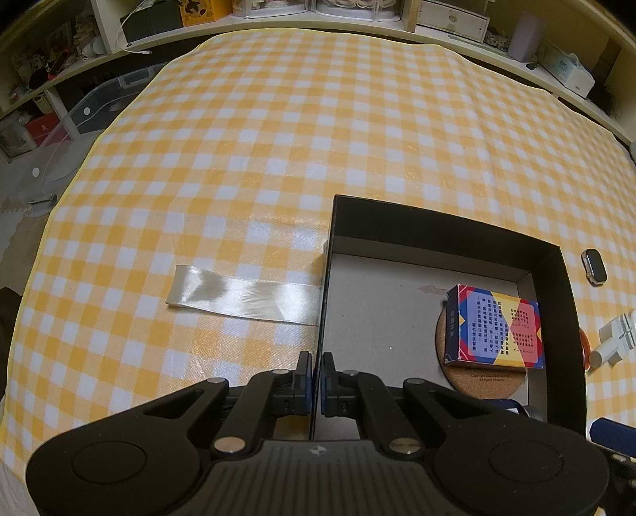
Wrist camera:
(1) What is the depth value of the ribbon strip seen at (246,295) in centimetres? Roughly is fine. Just the number.
Solution: 22
(2) What is the depth value of the black open box seen at (437,222) in centimetres? Roughly is fine. Just the number.
Solution: 19
(3) What is the depth value of the cork coaster seen at (483,377) in centimetres? Roughly is fine. Just the number.
Solution: 19
(4) What is the depth value of the colourful card box seen at (494,327) in centimetres? Roughly is fine. Just the number.
Solution: 19
